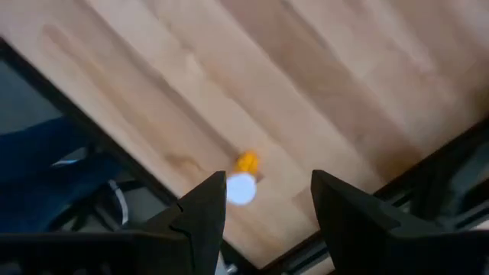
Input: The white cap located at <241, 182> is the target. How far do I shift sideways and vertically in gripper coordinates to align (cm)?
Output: left: 1.7cm / down: 4.9cm
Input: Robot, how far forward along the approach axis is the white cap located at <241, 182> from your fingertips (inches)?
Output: about 3.2in
